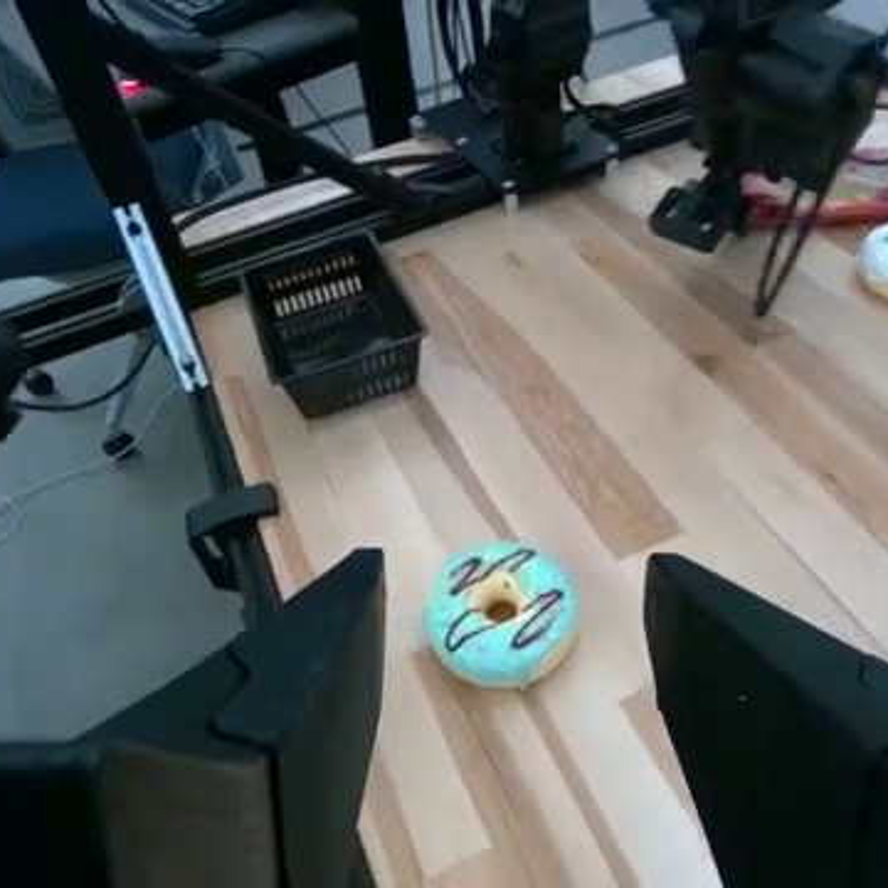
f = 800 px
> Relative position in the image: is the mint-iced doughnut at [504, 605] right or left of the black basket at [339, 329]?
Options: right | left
right
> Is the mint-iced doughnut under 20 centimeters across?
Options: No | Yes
Yes
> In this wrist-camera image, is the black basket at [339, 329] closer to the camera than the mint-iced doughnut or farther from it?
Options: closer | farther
farther
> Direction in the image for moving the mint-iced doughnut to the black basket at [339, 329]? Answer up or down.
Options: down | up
up
